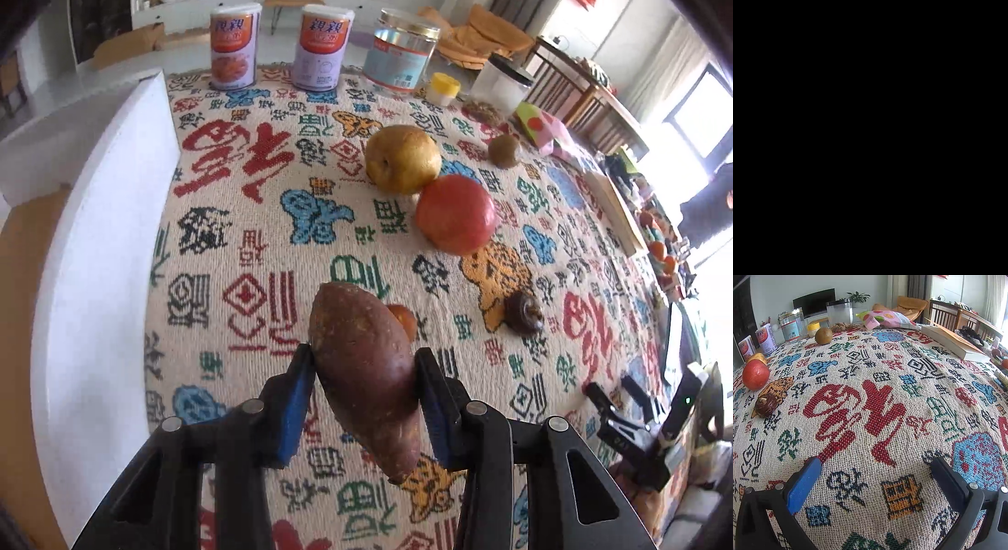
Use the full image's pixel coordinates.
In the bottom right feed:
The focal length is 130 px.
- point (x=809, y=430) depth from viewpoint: 13.1 cm
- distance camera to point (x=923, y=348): 25.4 cm
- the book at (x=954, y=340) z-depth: 25.0 cm
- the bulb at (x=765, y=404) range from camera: 13.9 cm
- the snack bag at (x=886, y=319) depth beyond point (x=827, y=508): 24.7 cm
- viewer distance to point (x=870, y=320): 32.2 cm
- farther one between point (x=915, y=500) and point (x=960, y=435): point (x=960, y=435)
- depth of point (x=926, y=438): 11.9 cm
